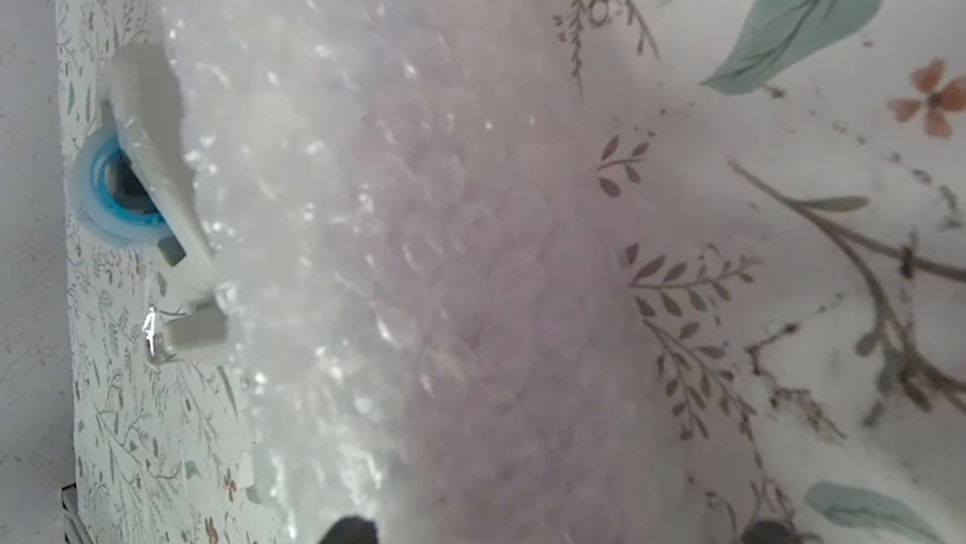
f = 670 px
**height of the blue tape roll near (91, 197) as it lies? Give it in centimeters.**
I'd say 6.2 cm.

